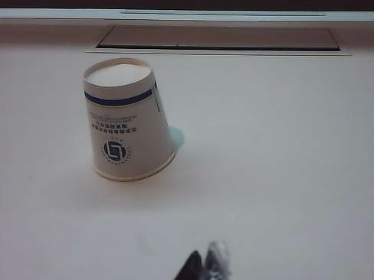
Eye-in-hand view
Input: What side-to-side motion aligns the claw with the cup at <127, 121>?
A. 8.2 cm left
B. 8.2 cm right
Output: A.
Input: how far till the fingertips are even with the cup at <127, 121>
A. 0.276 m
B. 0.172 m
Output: B.
